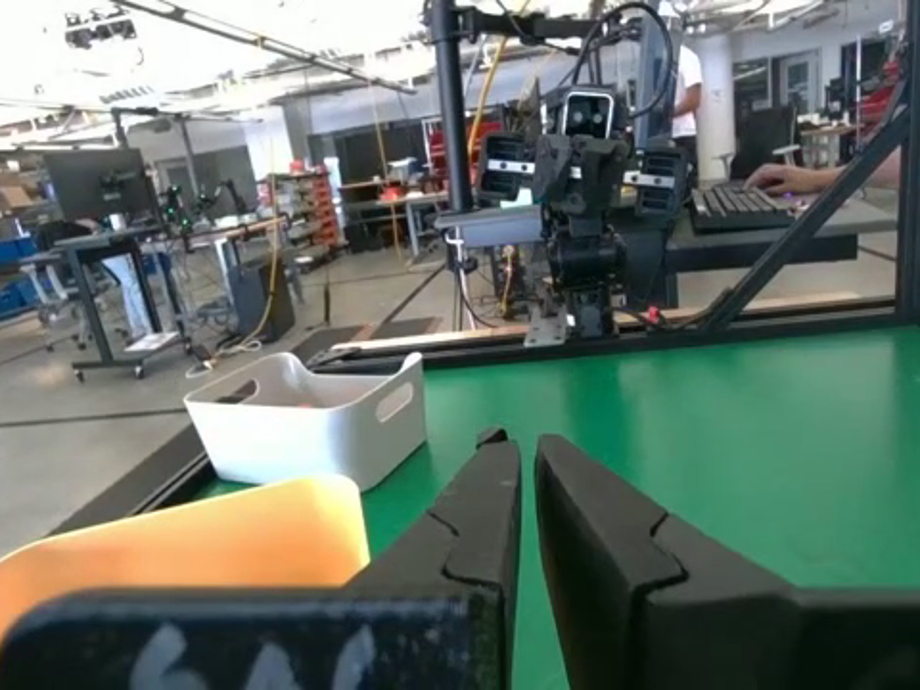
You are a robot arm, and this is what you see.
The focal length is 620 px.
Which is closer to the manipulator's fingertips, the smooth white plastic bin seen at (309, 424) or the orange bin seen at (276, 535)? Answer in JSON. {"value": "orange bin"}
